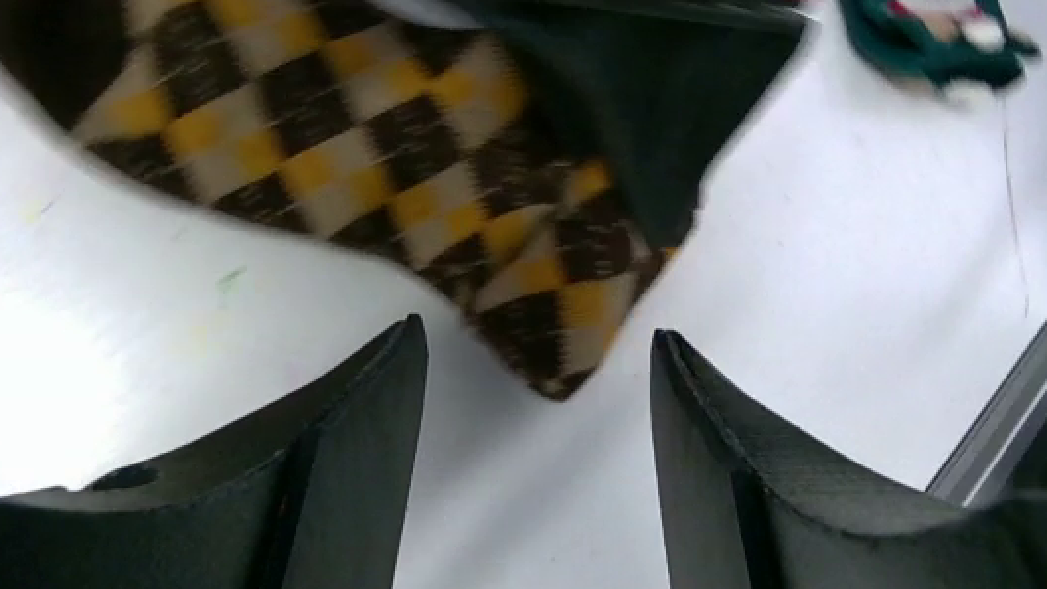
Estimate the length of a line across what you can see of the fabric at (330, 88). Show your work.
Actual size ≈ 7.2 cm
Edge pixels: (259, 224), (372, 8)
Size in the image = √((372 - 259)² + (224 - 8)²) = 244 px
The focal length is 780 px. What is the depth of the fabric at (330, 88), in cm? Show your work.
Depth = focal length × actual size / size in the image = 780 × 7.2 / 244 = 23.0 cm
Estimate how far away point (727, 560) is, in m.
0.079
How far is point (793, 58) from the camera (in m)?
0.199
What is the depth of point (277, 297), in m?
0.217
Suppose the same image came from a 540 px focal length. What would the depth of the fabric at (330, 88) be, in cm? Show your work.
Depth = focal length × actual size / size in the image = 540 × 7.2 / 244 = 15.9 cm
